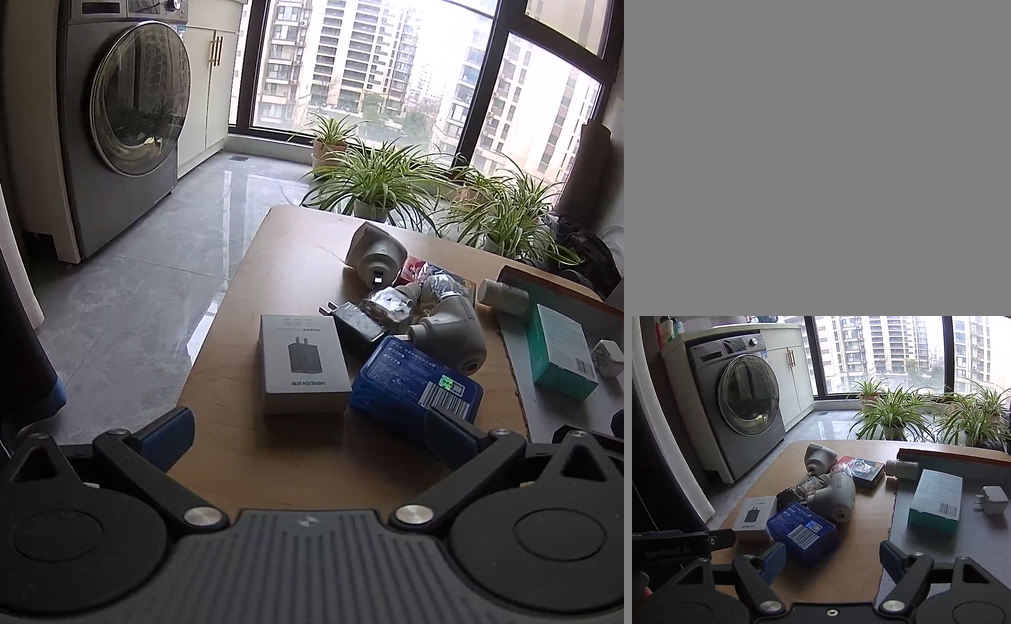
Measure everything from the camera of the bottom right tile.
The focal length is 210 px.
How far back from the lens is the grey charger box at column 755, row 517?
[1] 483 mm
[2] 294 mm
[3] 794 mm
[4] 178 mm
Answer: 2
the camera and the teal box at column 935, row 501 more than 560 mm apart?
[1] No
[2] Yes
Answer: 1
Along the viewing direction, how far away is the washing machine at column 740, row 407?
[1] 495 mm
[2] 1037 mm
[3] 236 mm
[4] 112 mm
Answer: 2
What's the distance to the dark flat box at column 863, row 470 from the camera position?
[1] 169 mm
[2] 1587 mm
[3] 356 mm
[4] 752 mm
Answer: 3
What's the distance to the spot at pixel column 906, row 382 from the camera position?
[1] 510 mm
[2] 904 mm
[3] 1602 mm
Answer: 3
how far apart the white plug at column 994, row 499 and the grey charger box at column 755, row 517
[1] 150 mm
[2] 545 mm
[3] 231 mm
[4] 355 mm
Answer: 4
